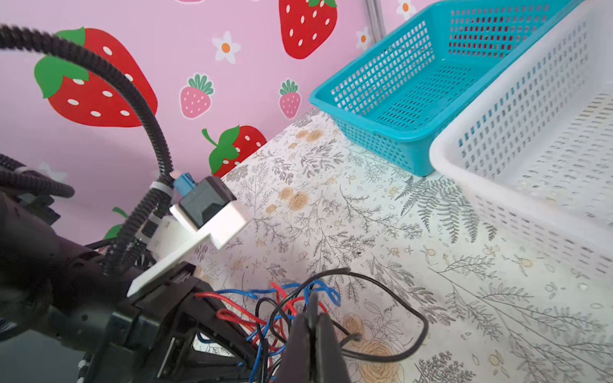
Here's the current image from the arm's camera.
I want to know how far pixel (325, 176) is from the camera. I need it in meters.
It's roughly 0.477 meters from the lens.
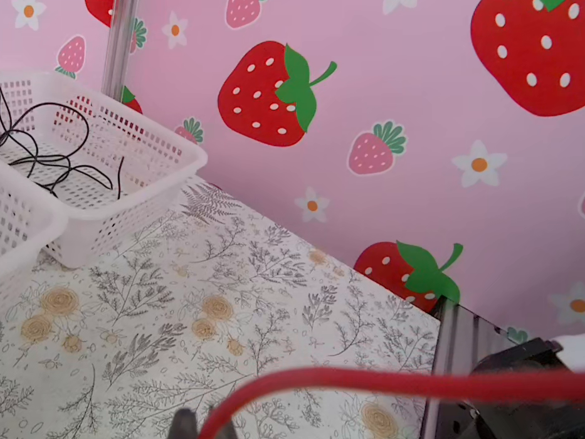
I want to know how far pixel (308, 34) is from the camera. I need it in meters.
It's roughly 0.669 meters from the lens.
